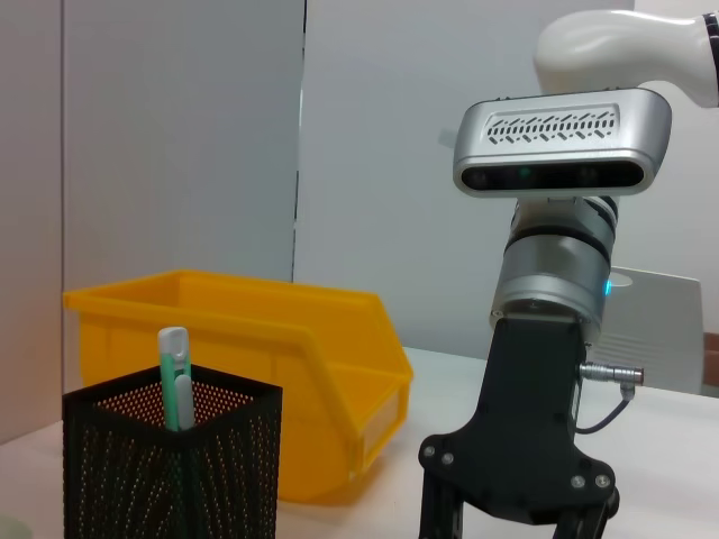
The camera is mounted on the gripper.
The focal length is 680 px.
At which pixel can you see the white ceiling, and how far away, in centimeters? Not in view
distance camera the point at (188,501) 28.7 centimeters
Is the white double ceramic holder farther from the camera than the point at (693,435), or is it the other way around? Can't see any white double ceramic holder
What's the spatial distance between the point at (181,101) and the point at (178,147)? 4.4 centimeters
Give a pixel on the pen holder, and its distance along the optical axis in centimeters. (170,465), 28.1 centimeters
